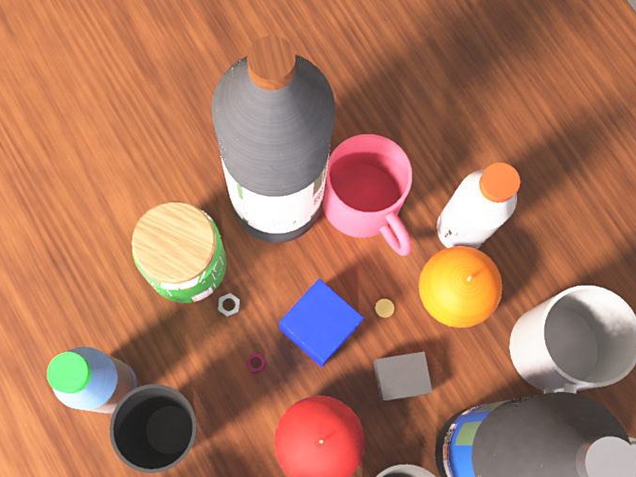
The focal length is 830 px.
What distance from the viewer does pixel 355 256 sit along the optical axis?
80.5 centimetres

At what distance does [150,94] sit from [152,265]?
22.2cm

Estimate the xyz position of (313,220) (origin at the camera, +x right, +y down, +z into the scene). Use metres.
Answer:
(-0.004, -0.017, 0.794)

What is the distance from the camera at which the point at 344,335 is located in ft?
2.406

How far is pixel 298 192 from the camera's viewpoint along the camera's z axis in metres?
0.657

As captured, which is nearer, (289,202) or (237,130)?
(237,130)

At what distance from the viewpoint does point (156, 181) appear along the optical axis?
816mm

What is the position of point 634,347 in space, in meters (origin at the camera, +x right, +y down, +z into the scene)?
(0.263, 0.091, 0.703)

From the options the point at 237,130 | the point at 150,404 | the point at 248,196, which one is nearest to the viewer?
the point at 237,130

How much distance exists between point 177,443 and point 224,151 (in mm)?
297

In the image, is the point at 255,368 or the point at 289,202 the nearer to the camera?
the point at 289,202

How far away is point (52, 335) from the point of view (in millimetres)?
776

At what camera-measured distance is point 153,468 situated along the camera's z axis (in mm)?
661

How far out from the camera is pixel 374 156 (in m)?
0.796

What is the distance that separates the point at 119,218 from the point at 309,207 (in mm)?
203

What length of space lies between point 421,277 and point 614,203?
8.60 inches

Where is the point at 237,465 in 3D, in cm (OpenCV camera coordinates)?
(-7.4, 20.6, 75.5)

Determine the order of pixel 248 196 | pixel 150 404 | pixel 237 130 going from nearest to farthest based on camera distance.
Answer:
1. pixel 237 130
2. pixel 248 196
3. pixel 150 404

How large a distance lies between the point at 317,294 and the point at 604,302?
248mm

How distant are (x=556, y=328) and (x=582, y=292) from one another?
0.256 feet

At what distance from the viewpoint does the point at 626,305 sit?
27.75 inches

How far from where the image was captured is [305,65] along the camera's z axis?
1.861 feet
